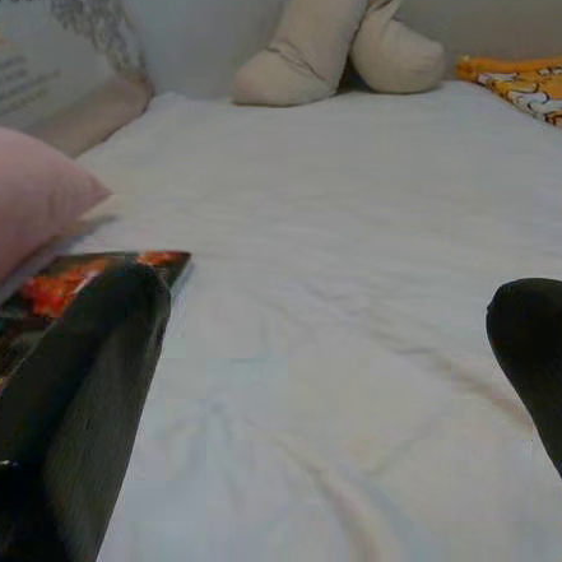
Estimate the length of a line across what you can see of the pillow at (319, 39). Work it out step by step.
Actual size ≈ 16.2 cm
Edge pixels: (283, 15), (346, 57)
Size in the image = √((346 − 283)² + (57 − 15)²) = 76 px
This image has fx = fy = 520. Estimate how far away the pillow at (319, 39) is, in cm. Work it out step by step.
Distance from the camera = focal length × actual size ÷ size in the image = 520 × 16.2 ÷ 76 = 110.8 cm
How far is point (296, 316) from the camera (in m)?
0.403
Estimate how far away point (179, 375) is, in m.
0.347
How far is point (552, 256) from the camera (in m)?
0.463
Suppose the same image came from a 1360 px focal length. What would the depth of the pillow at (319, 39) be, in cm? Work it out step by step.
Distance from the camera = focal length × actual size ÷ size in the image = 1360 × 16.2 ÷ 76 = 289.9 cm
